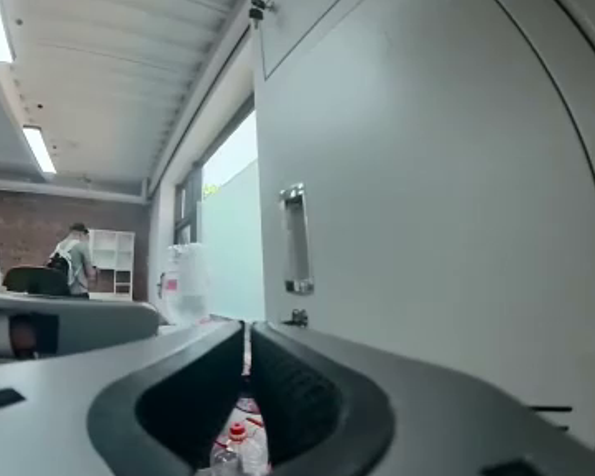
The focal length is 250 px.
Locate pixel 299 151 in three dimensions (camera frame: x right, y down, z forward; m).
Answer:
(0.004, -0.088, 0.246)

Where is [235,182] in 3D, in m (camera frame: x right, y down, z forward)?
(-0.541, -0.483, 2.102)

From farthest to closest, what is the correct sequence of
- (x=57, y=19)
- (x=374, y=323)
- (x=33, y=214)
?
1. (x=33, y=214)
2. (x=57, y=19)
3. (x=374, y=323)

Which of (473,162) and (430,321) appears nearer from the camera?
(473,162)

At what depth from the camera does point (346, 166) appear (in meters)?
0.202

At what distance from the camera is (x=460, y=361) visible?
0.133 m

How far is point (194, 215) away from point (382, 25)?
119.23 inches

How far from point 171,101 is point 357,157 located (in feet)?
8.700

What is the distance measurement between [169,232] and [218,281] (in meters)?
1.578

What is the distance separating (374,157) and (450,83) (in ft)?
0.240

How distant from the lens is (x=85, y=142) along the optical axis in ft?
7.680

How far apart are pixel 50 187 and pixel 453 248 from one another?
4.846 m

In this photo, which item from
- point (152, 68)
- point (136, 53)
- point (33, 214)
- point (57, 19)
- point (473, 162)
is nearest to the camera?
point (473, 162)

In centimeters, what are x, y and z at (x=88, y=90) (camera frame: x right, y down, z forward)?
(-197.3, -137.1, 158.3)

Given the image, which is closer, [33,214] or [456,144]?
[456,144]

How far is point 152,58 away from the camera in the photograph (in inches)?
59.53

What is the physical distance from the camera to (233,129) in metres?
2.195

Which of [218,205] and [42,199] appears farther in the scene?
[42,199]

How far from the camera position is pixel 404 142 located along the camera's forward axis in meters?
0.162

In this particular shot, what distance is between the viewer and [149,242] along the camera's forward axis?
3.655 m

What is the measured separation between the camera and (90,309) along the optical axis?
0.106 metres

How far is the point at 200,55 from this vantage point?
5.315 ft

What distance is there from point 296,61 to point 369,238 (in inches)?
8.70
